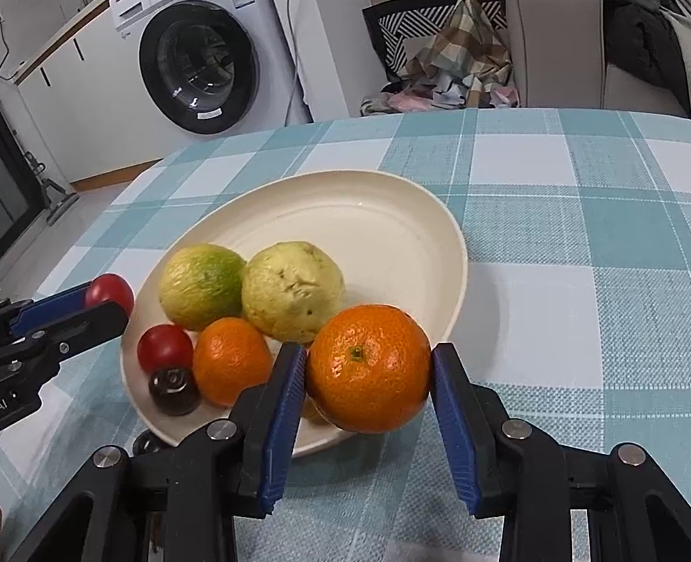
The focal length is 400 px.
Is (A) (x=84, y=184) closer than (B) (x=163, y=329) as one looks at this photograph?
No

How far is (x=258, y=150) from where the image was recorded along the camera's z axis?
39.6 centimetres

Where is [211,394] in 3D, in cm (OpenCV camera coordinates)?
(-6.0, 5.1, 16.4)

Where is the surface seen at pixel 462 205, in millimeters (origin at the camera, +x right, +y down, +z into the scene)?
(75, -49, 244)

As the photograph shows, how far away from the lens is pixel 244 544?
0.439 feet

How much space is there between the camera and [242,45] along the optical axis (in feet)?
3.166

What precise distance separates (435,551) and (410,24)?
157.0 cm

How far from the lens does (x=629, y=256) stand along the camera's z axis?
6.89 inches

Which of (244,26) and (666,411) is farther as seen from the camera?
(244,26)

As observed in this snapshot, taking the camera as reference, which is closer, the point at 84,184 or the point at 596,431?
the point at 596,431

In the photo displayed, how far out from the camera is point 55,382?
234 mm

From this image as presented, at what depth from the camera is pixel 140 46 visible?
1024 mm

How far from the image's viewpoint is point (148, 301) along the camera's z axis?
22.9cm

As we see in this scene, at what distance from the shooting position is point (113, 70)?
1.267 metres

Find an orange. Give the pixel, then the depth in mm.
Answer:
(368,367), 107 mm

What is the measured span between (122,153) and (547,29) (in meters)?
1.830

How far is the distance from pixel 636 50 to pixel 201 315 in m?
0.870

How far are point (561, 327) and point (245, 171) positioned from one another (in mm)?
314
